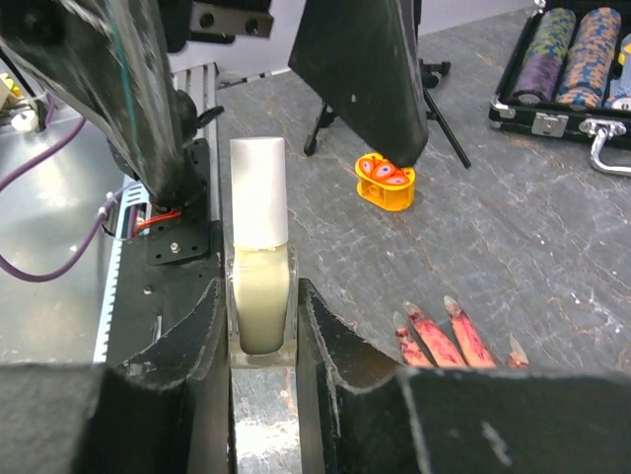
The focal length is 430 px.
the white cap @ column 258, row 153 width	0.6 inches
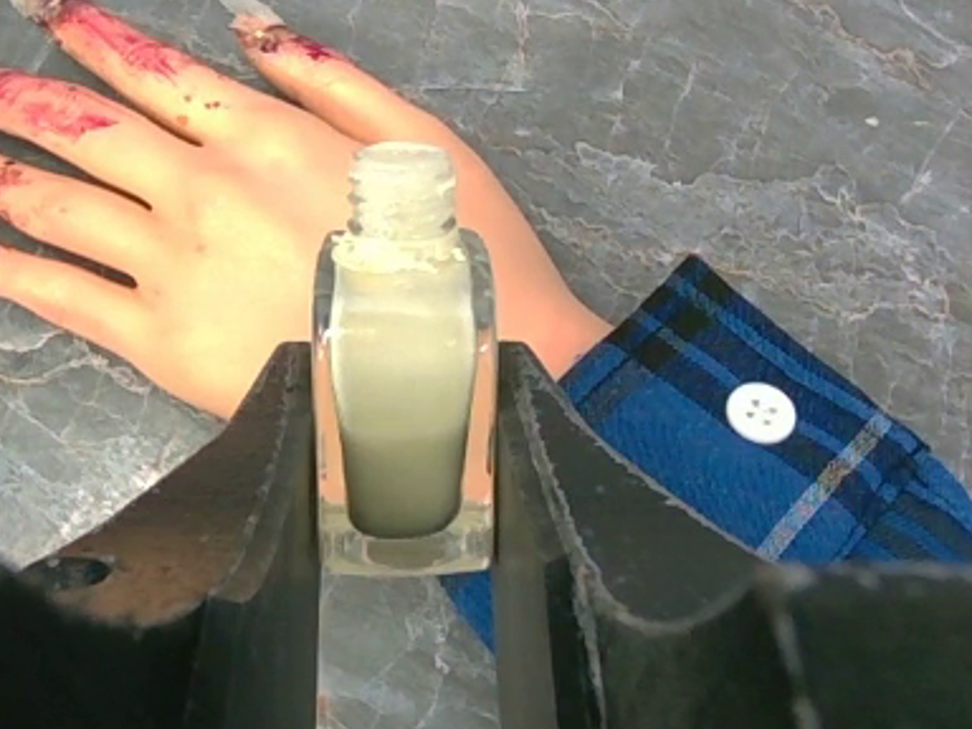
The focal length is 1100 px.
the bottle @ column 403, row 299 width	0.8 inches
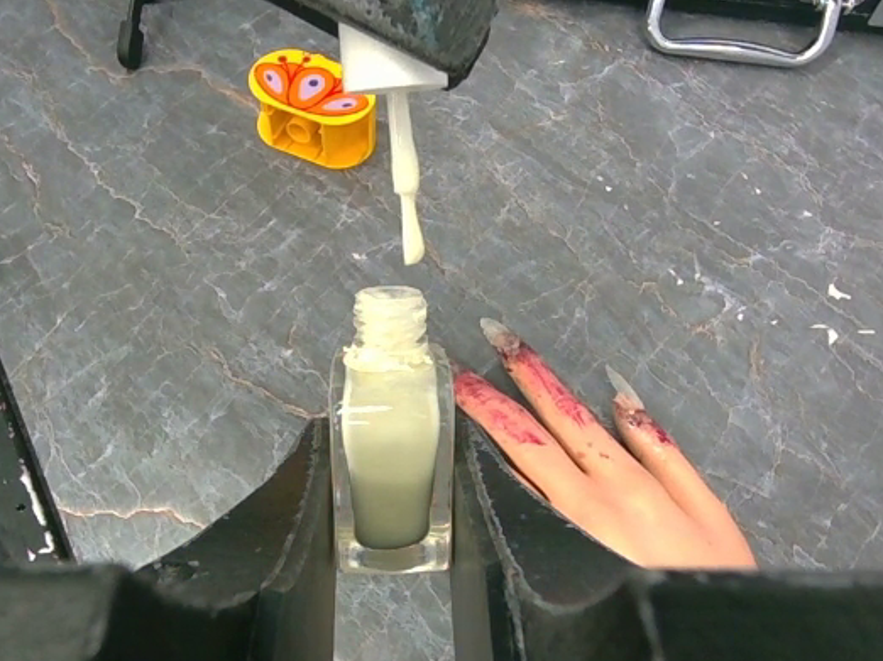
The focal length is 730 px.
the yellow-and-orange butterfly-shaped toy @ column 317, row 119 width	2.5 inches
